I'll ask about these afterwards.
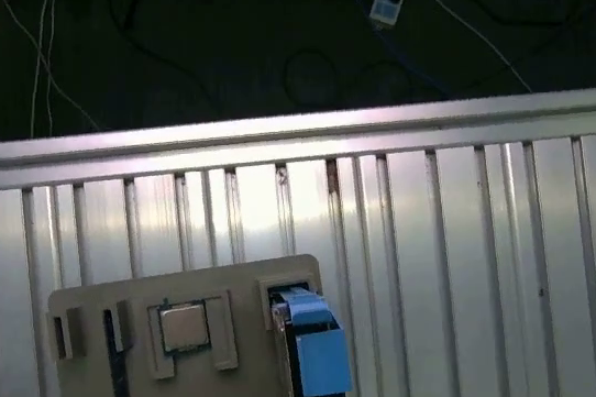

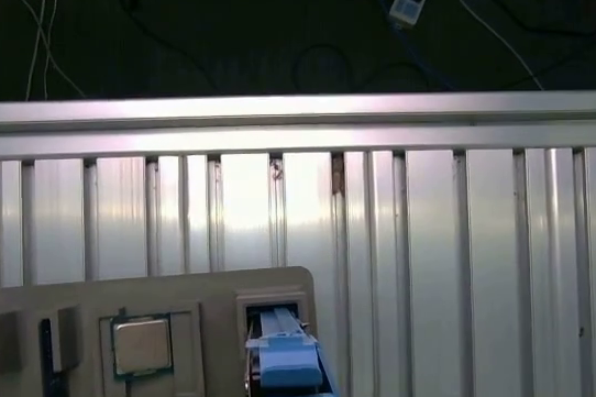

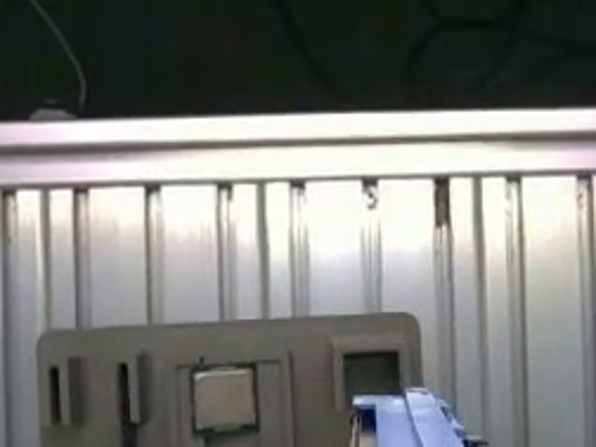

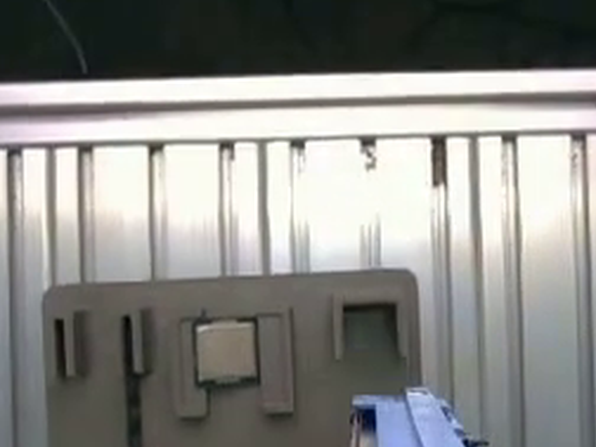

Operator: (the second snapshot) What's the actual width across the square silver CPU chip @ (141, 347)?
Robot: I'd put it at 3.2 cm.
